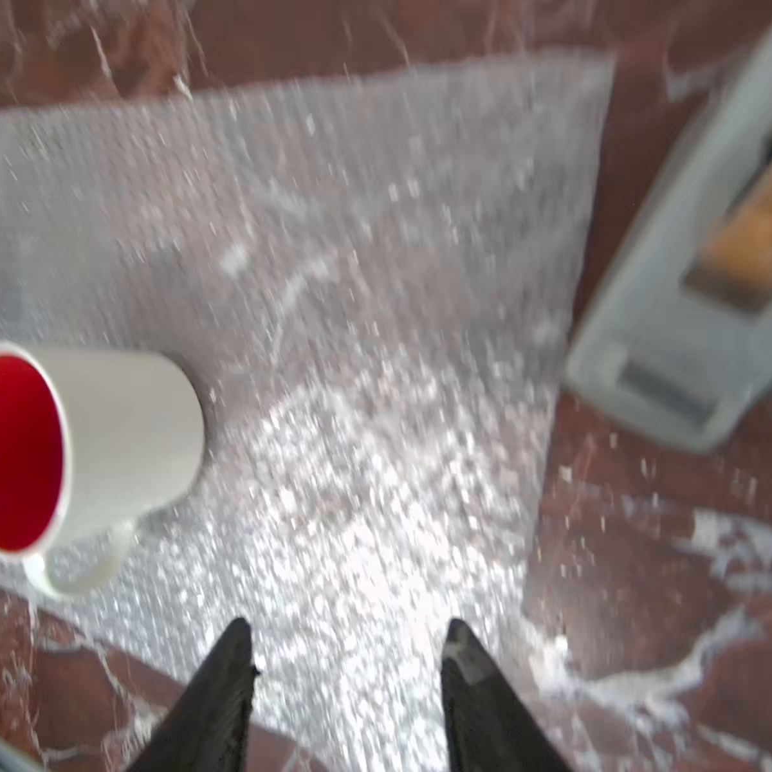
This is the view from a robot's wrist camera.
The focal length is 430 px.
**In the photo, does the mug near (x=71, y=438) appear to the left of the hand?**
yep

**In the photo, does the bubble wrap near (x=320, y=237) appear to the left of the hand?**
yep

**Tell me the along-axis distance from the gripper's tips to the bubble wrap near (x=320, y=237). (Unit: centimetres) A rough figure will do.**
Looks like 16 centimetres.

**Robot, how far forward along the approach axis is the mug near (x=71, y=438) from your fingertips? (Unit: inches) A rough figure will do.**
Estimated 3 inches.

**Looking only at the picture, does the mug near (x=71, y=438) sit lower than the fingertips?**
Nope.

